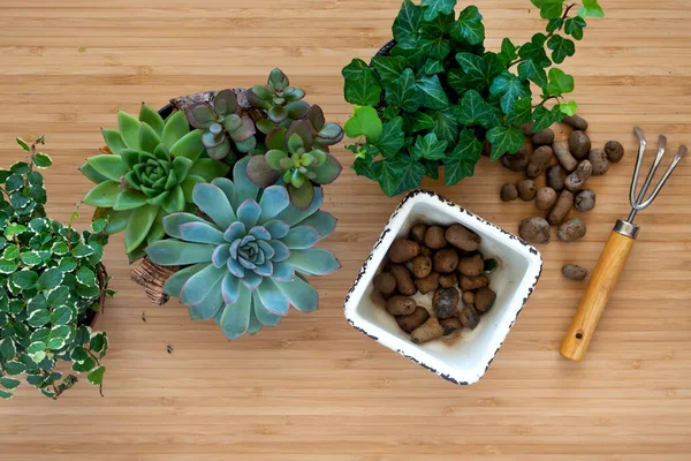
[request] What's the span of the hand garden tool at (615, 254) along its longest direction? Use inches. Tell me briefly.
[reply] close to 9.5 in
[request] Please tell me the depth of the distressed white bowl at (501, 282) as seen from the camera. Use inches. Answer in a sentence.
[reply] That's 38.3 in.
[request] is the green echeveria rosette at (245, 252) over 3 in wide
Return a boolean.
[reply] True
